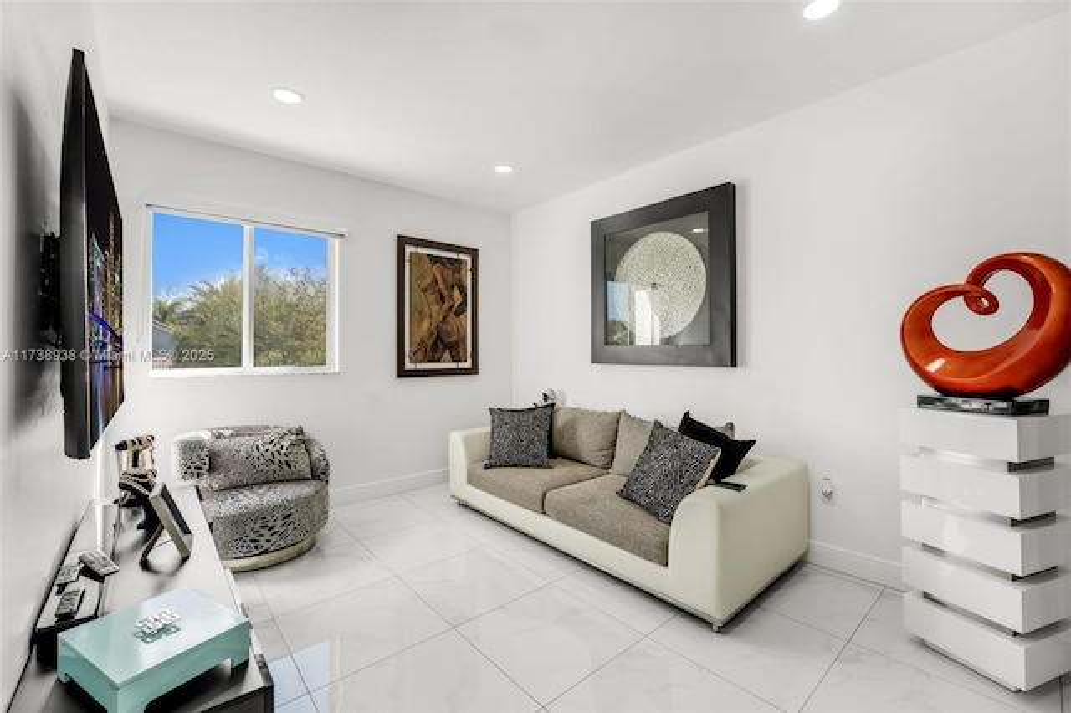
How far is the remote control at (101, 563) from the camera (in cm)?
131.1
